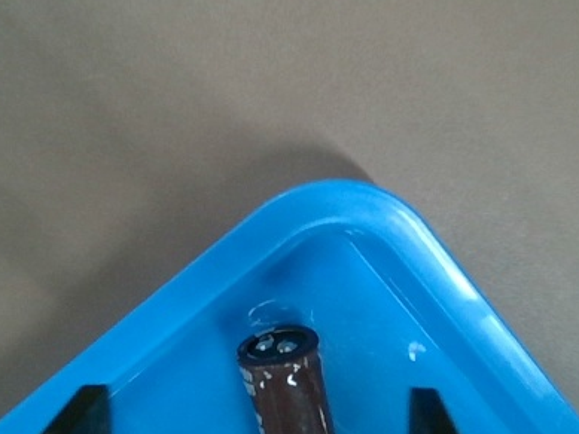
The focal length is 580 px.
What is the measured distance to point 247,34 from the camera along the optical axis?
0.194 m

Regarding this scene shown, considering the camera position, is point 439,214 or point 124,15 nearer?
point 124,15

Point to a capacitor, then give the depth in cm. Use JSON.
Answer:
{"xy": [293, 422], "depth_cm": 19.3}

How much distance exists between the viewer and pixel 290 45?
19.5 cm

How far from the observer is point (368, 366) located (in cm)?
22.1

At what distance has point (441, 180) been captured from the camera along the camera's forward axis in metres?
0.208

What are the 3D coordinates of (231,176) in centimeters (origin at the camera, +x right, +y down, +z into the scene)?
(-2.1, -1.5, 20.5)

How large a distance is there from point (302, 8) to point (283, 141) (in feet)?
0.149

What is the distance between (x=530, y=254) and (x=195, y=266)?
125mm

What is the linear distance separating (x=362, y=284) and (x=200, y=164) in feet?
0.240

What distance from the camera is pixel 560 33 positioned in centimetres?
19.7

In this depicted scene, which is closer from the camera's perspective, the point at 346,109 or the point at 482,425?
the point at 346,109

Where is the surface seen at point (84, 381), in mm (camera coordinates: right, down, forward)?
(-66, 53, 186)

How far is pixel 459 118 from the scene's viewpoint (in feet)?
0.665

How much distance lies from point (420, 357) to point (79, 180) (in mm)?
142

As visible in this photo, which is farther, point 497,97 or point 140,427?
point 140,427

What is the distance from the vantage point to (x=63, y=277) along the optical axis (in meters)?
0.211

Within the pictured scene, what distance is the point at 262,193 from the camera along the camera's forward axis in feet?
0.678
